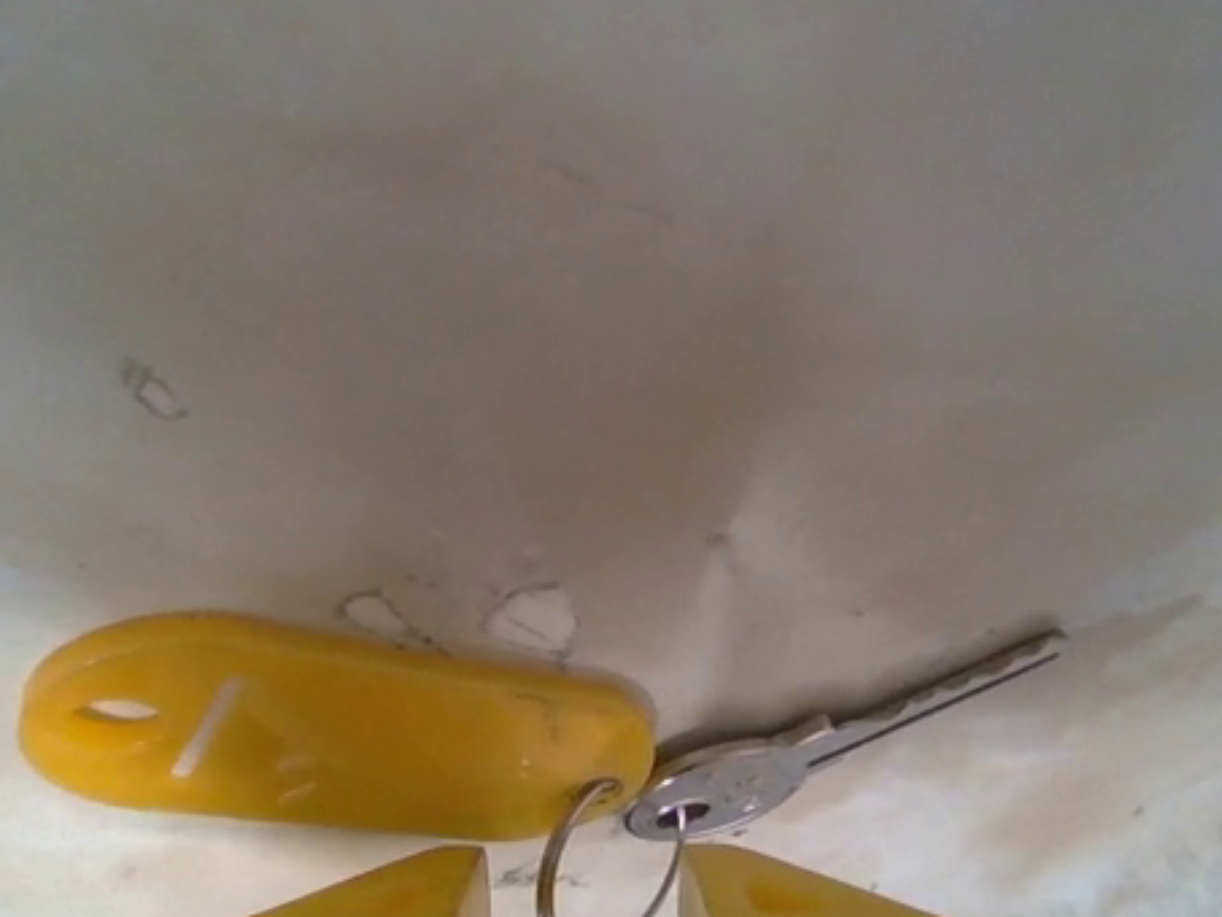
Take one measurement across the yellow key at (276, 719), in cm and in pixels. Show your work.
Actual size ≈ 4.8 cm
Edge pixels: (25, 696), (651, 755)
Apparent size = √((651 - 25)² + (755 - 696)²) = 629 px
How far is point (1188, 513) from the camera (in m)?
0.084
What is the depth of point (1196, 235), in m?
0.062
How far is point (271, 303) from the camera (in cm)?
5.3
